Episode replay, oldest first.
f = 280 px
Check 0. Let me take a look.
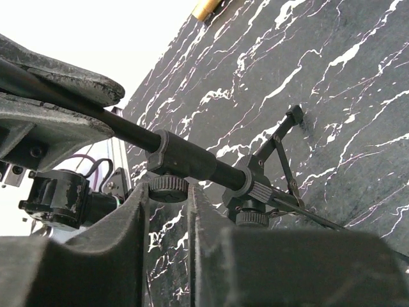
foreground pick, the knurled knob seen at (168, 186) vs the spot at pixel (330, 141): knurled knob seen at (168, 186)
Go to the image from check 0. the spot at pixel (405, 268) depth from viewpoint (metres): 0.184
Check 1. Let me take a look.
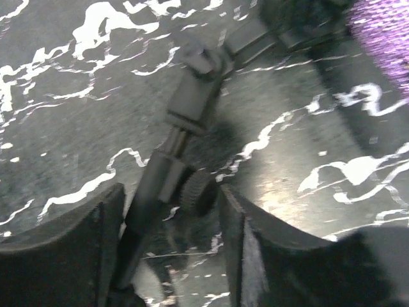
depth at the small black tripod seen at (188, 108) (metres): 0.128
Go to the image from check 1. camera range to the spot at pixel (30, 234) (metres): 0.078
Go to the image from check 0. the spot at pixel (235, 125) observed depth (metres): 0.348
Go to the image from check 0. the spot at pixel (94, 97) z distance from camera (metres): 0.114
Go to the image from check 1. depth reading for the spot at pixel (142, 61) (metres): 0.176
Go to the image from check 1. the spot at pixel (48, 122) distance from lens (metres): 0.181
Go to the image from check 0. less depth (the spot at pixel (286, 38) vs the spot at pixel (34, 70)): spot at pixel (34, 70)
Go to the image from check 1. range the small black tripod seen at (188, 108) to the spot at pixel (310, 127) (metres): 0.082
